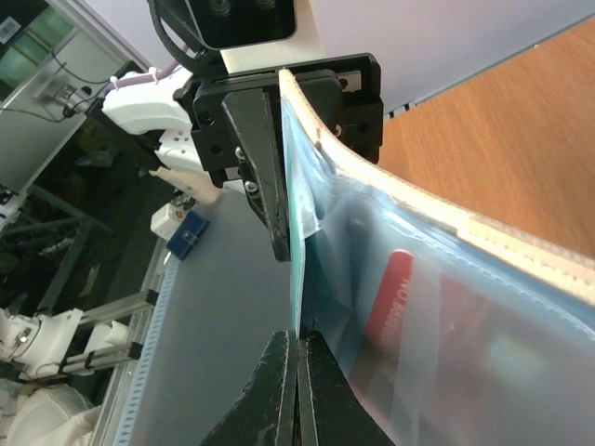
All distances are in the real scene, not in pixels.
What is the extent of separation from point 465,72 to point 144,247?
9.261 ft

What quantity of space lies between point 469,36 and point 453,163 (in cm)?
25.4

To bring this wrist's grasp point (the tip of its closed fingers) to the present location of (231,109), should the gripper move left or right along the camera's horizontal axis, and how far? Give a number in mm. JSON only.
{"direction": "left", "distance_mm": 29}

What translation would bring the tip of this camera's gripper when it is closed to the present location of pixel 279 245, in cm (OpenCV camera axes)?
(-0.6, -2.4, 4.0)

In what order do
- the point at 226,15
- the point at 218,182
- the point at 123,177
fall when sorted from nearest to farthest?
the point at 226,15 < the point at 218,182 < the point at 123,177

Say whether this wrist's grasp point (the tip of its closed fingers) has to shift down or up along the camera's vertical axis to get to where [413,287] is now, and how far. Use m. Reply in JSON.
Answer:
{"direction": "up", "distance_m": 0.017}

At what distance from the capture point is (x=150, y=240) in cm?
297.0

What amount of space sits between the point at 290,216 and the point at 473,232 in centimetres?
6.5

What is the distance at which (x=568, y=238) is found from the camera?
368mm

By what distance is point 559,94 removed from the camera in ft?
1.524

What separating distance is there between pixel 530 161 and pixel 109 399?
31.48 inches

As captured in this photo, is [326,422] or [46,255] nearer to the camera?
[326,422]

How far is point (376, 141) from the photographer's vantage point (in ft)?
0.667

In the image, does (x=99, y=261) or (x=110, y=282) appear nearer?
(x=110, y=282)

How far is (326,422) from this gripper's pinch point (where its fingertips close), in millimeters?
40

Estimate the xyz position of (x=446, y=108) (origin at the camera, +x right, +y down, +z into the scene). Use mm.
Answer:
(240, -177, 574)

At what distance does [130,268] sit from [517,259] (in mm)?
3190

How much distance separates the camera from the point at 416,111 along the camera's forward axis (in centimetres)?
61.1

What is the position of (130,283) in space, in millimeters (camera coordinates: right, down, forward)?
(-1249, 484, 2768)

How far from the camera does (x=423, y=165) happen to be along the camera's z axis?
0.538 meters

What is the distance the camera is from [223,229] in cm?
76.8

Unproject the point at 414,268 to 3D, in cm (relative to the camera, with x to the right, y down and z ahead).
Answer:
(2.8, 1.1, 8.6)

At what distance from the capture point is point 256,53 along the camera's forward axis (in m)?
0.177

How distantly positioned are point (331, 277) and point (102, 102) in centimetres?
44.6

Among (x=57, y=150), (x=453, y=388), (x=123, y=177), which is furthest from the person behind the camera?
(x=123, y=177)

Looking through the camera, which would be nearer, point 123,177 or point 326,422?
point 326,422

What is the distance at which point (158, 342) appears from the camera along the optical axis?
2.271 ft
